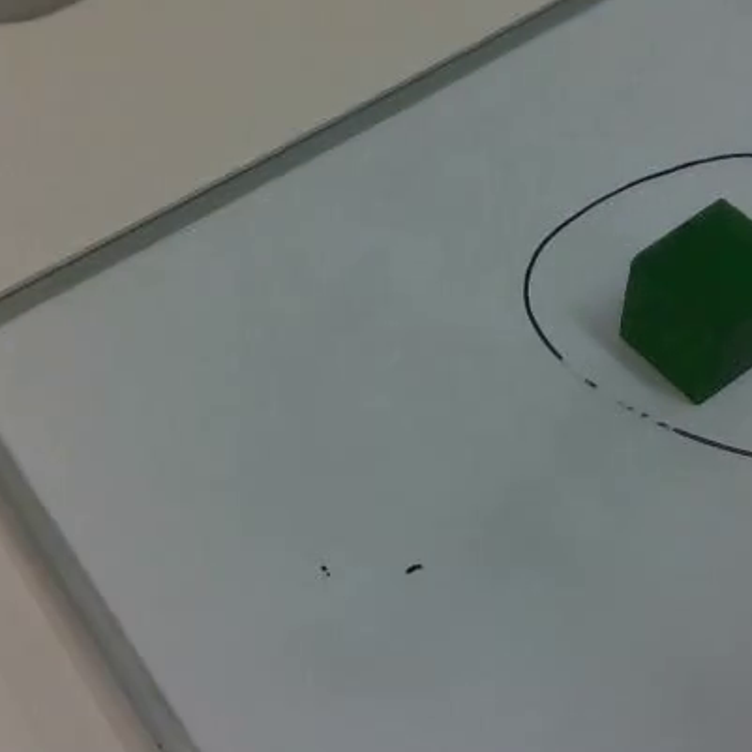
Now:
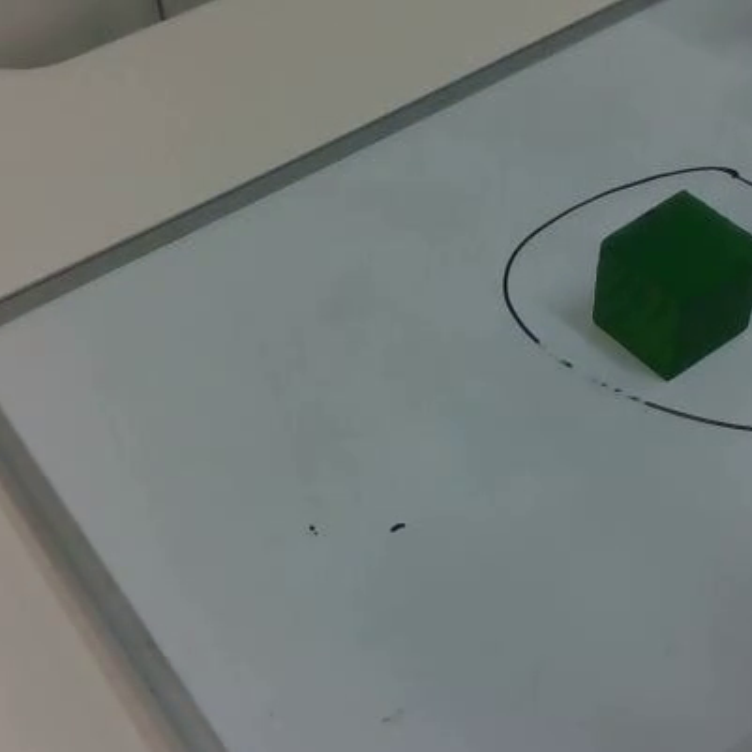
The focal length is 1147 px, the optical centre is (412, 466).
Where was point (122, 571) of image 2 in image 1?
[125, 614]
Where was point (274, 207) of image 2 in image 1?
[279, 195]
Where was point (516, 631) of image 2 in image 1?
[537, 688]
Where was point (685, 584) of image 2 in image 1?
[715, 637]
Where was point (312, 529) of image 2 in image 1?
[324, 570]
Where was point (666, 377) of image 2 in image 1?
[696, 401]
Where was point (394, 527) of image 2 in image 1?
[410, 568]
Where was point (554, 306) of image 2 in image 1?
[578, 317]
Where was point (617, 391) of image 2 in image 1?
[645, 415]
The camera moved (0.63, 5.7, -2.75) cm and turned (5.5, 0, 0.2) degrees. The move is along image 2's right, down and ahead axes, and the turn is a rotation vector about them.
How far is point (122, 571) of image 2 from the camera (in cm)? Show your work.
In image 1: (125, 614)
Lens distortion: small
With the camera's turn undone = (125, 614) rotated by (-5.5, 0, -0.2) degrees = (121, 729)
Parallax in y = 729 - 571 = 158 px
Pixels from centre = 729 - 466 = 263 px
Depth = (focal length * move down - pixels from centre * move ahead) / parallax = (1147 * 5.7 - 263 * (-2.75)) / 158 = (6537.9 - (-723.25)) / 158 = 7261.15 / 158 = 46.0 cm
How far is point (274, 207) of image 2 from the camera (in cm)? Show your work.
In image 1: (279, 195)
Lens distortion: small
With the camera's turn undone = (279, 195) rotated by (-5.5, 0, -0.2) degrees = (281, 309)
Parallax in y = 309 - 207 = 102 px
Pixels from centre = 309 - 466 = -157 px
Depth = (focal length * move down - pixels from centre * move ahead) / parallax = (1147 * 5.7 - (-157) * (-2.75)) / 102 = (6537.9 - 431.75) / 102 = 6106.15 / 102 = 59.9 cm
